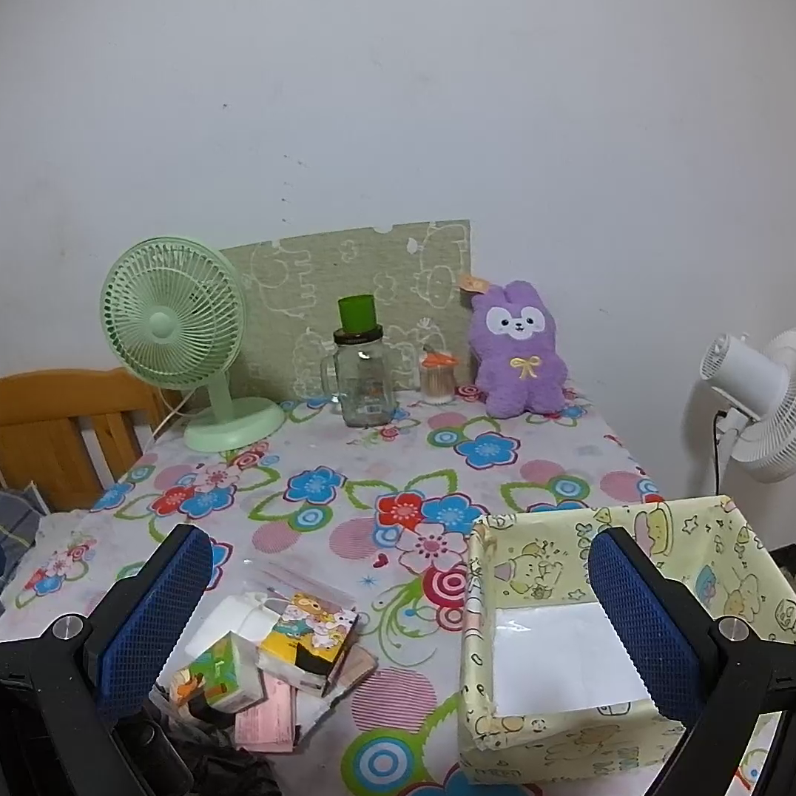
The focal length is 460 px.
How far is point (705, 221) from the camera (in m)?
0.657
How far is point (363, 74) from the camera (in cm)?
59.4
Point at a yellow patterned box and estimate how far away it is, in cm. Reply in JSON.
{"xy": [524, 559], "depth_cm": 29.2}
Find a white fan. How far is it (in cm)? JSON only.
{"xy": [783, 392], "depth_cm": 56.1}
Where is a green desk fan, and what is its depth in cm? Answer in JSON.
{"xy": [174, 312], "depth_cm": 51.8}
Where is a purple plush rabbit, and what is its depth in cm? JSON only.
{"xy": [512, 329], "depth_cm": 64.8}
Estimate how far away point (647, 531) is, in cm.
27.3
